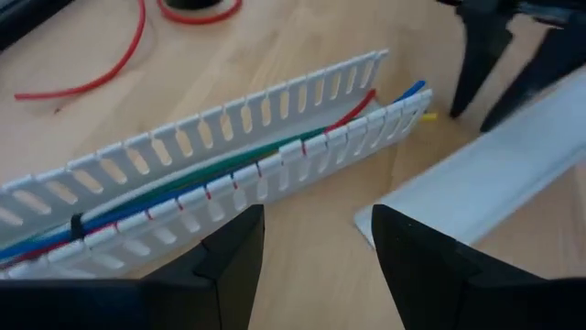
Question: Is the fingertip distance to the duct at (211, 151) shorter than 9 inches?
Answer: yes

